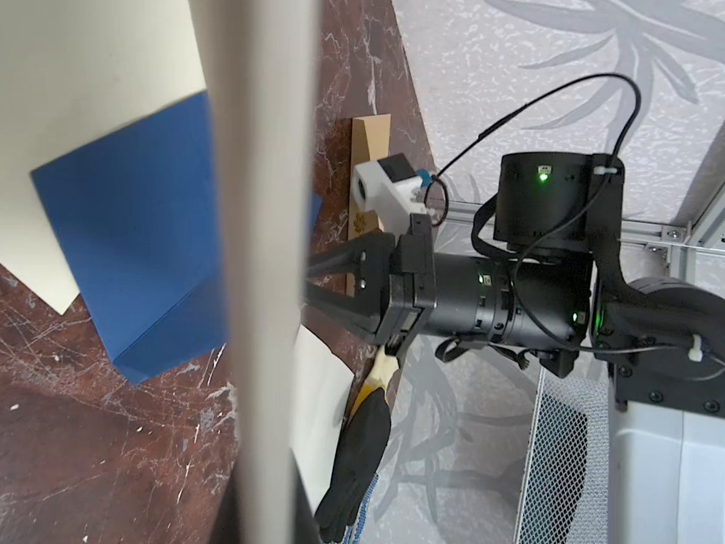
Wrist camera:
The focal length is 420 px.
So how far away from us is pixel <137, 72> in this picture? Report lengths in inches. 7.5 in
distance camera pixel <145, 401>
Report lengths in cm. 24.5 cm
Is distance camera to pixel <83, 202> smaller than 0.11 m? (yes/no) no
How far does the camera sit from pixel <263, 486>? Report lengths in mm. 81 mm
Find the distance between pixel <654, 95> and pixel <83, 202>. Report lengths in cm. 66.8 cm
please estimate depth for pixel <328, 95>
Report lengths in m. 0.388 m
